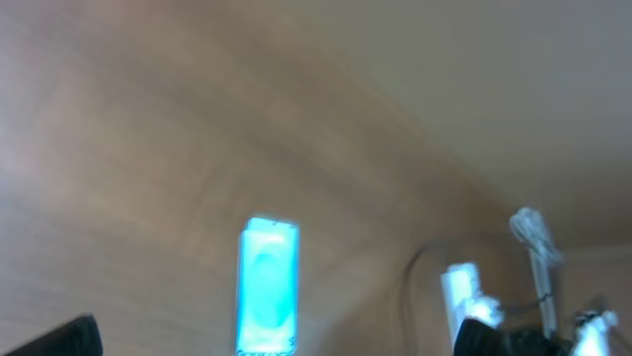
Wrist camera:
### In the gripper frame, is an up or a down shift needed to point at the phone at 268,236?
Down.

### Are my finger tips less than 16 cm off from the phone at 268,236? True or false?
False.

